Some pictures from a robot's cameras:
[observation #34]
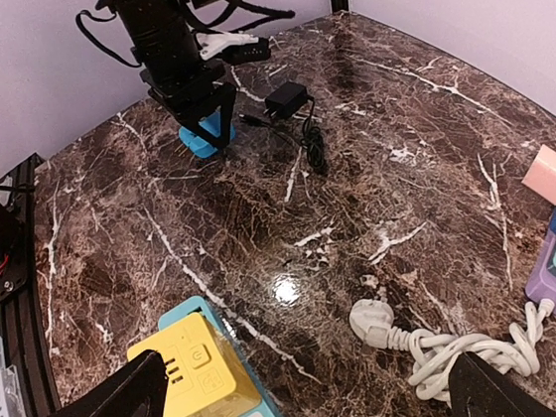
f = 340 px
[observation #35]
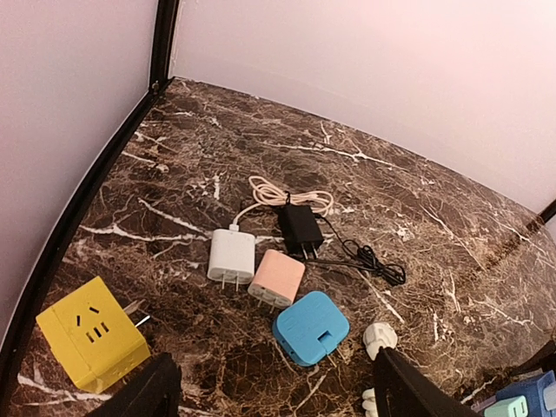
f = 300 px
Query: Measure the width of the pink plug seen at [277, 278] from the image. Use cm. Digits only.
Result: 4.1
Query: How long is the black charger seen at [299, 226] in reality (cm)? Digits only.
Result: 6.2
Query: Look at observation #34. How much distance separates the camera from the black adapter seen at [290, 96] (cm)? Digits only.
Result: 43.1
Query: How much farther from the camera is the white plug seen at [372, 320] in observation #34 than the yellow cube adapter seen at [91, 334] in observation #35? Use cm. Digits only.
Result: 8.2
